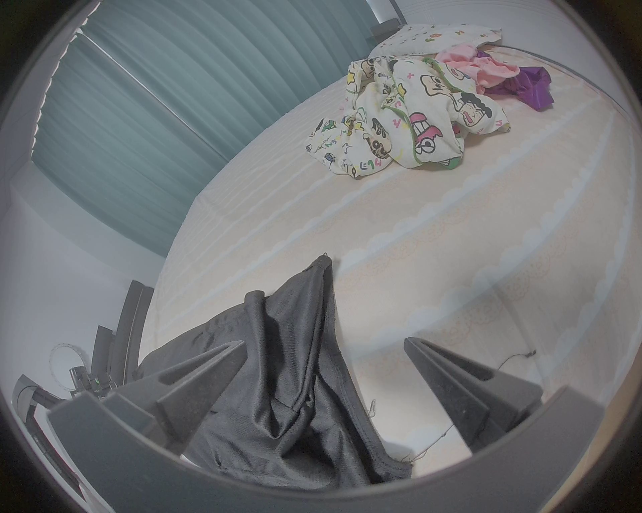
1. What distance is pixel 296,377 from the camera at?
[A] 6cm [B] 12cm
[B]
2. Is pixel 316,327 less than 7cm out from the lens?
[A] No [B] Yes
[A]
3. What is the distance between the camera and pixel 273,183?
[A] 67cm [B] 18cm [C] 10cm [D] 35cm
[D]
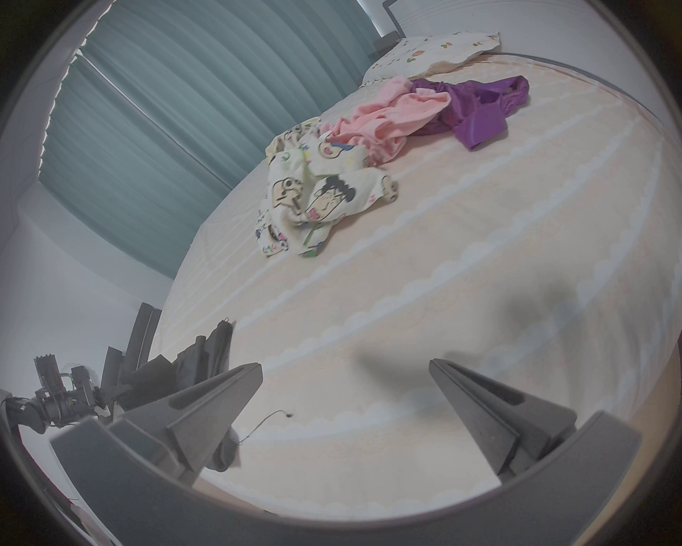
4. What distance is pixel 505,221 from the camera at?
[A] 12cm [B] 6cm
[A]
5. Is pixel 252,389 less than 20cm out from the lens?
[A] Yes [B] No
[A]
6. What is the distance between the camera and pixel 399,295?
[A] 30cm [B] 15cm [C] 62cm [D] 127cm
[B]
